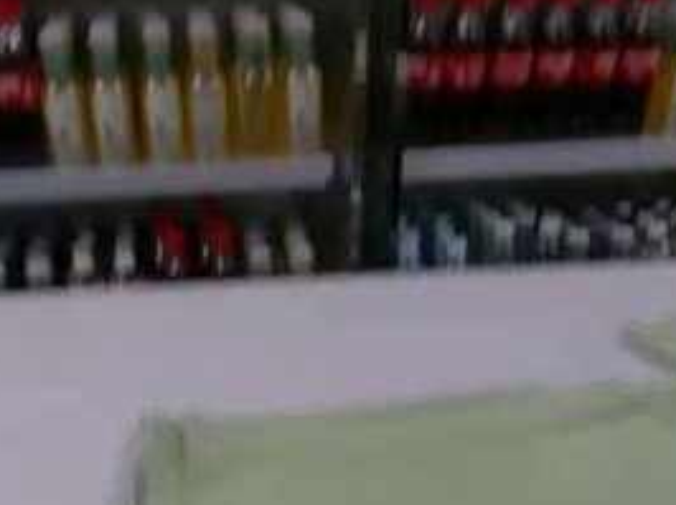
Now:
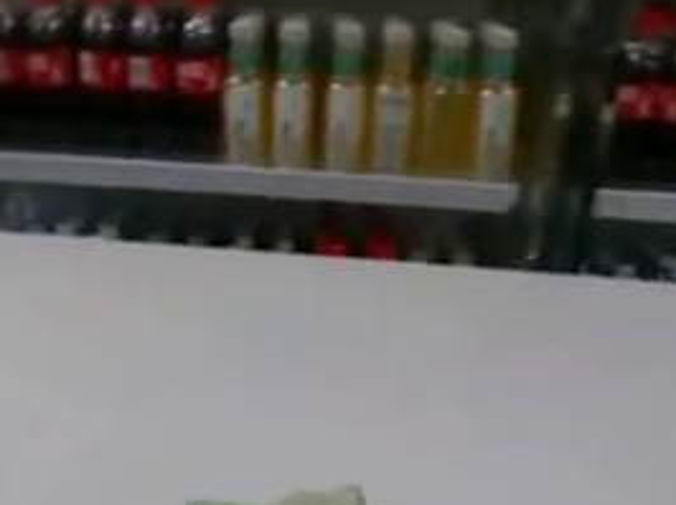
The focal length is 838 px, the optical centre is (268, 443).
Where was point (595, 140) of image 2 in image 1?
[393, 107]
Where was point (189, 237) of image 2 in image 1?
[31, 244]
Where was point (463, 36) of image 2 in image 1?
[263, 23]
